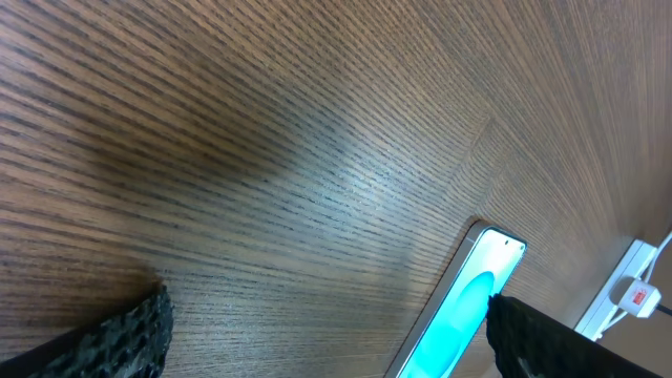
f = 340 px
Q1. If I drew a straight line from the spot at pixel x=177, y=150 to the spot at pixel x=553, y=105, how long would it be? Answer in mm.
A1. ~195 mm

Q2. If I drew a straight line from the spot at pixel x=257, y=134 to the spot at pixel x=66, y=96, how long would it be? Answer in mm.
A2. ~42 mm

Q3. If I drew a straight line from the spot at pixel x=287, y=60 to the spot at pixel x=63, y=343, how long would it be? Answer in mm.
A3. ~78 mm

